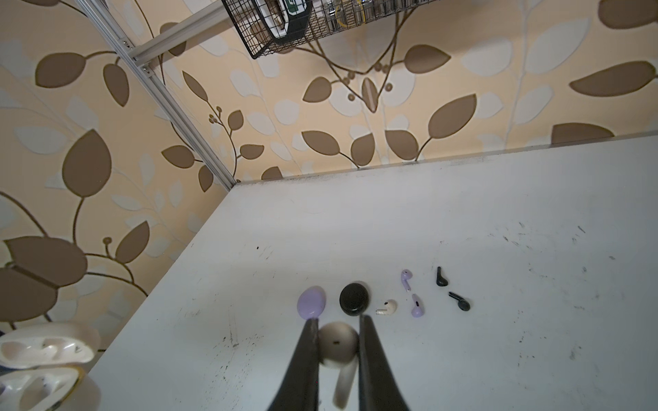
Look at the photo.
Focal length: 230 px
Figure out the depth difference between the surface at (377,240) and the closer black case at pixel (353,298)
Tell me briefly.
Approximately 85mm.
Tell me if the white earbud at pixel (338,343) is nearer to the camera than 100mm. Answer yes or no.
Yes
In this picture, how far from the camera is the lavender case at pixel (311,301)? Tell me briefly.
Around 394mm.
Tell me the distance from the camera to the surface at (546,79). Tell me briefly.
Roughly 426mm from the viewpoint.
